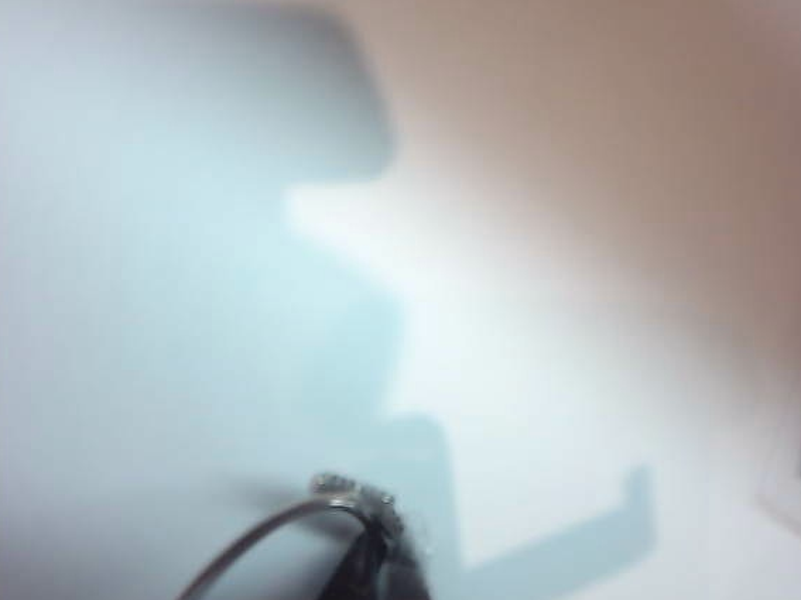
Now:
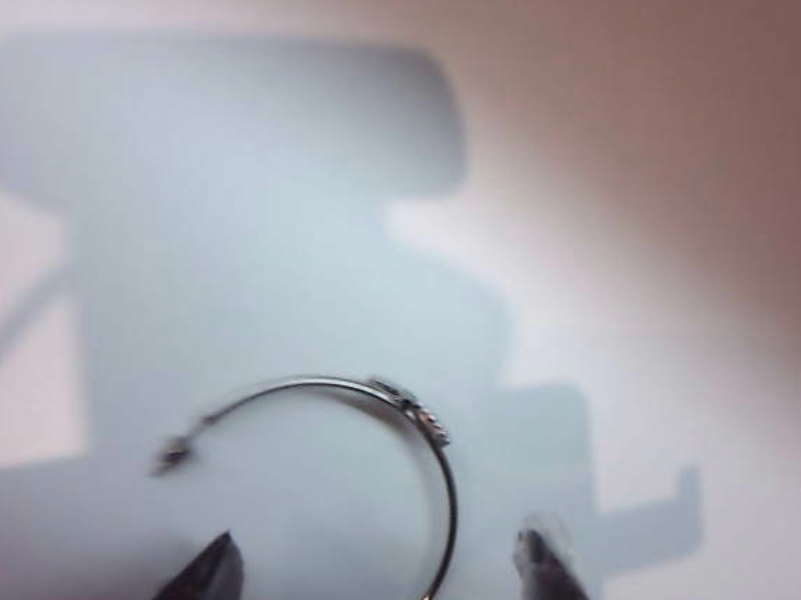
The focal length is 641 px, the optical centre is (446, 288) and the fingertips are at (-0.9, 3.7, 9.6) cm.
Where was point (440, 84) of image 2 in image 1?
[352, 52]
